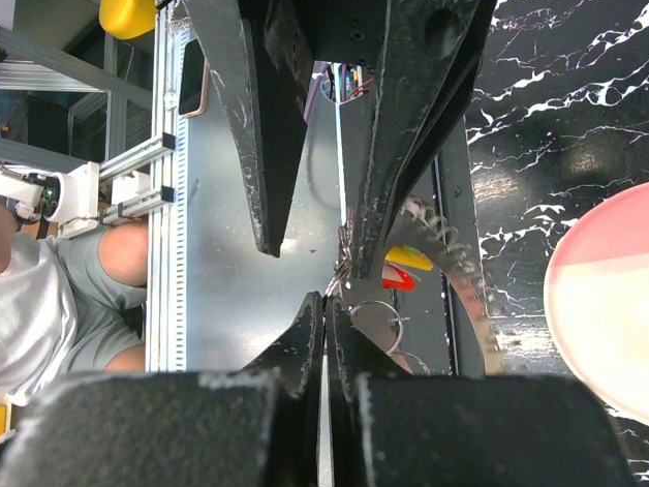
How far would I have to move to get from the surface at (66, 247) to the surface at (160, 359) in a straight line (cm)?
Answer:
About 43.5cm apart.
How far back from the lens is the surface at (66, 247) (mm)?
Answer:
The camera is 965mm from the surface at (66, 247).
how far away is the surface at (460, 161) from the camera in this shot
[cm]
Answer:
The surface at (460, 161) sits about 45.7cm away.
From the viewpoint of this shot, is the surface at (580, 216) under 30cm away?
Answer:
no
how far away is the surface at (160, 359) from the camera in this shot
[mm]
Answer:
Around 744mm.
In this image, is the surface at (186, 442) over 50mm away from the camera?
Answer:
no
